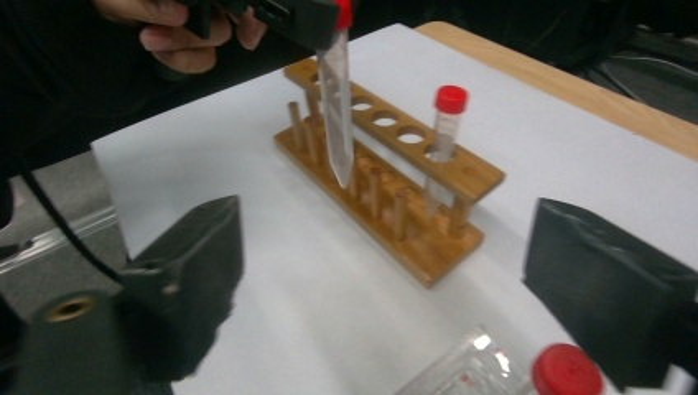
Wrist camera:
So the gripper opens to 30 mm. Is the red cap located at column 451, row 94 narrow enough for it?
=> yes
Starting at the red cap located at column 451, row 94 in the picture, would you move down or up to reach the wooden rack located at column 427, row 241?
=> down
